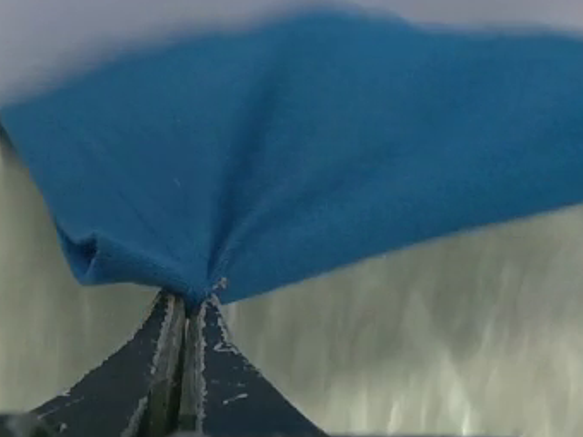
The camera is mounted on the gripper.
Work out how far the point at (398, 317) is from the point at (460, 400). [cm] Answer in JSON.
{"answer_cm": 7.3}

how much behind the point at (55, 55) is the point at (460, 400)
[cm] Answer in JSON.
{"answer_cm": 9.7}

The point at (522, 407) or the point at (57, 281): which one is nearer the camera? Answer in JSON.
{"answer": "point at (57, 281)"}

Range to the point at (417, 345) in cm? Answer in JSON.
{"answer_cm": 51.1}

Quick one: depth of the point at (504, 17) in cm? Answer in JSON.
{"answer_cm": 52.5}

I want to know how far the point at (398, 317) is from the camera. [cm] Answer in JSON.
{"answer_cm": 51.7}

